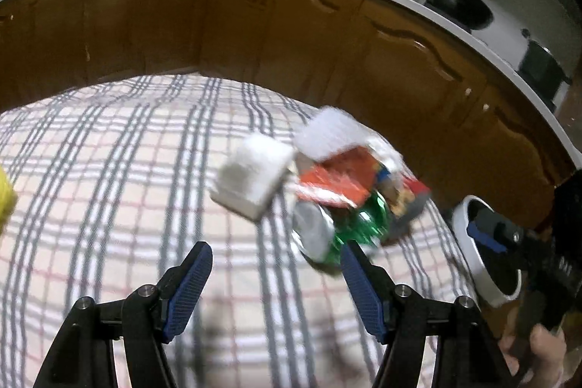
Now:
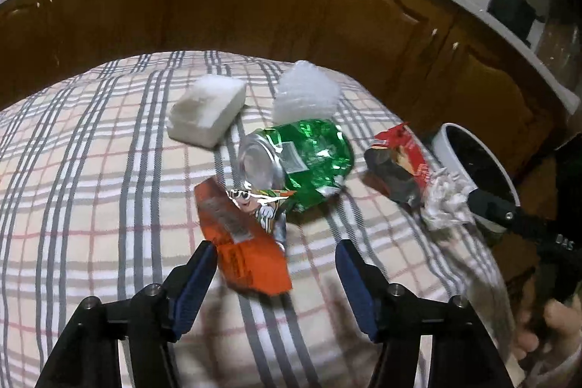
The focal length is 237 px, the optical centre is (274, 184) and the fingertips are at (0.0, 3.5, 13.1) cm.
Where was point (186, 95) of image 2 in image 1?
[229, 151]
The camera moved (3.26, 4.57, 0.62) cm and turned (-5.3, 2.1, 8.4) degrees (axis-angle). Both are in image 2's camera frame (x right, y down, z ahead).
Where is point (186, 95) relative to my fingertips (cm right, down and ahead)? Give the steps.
Match in image 1: (229, 151)
Lens distortion: too large to triangulate
Estimated depth ~ 19.8 cm
Right of the camera ~ -8.2 cm
Down from the camera ~ -8.3 cm
Offset = (right, down, depth) - fingertips = (-8.2, -8.3, 19.8) - (0.0, 3.5, 13.1) = (-8.2, -11.8, 6.7) cm
Is that point where the fingertips would close? no
